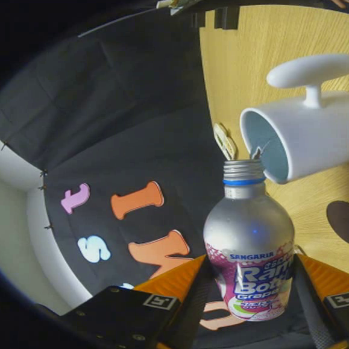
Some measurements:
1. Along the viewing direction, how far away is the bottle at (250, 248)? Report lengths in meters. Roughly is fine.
0.09m
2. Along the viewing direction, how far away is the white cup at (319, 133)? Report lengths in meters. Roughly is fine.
0.09m
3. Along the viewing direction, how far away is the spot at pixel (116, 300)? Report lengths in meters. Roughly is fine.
0.08m
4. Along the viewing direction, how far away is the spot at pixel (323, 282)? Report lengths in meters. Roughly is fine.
0.07m
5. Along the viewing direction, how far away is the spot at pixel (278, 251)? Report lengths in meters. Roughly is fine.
0.09m
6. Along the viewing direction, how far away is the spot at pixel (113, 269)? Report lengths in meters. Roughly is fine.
0.82m
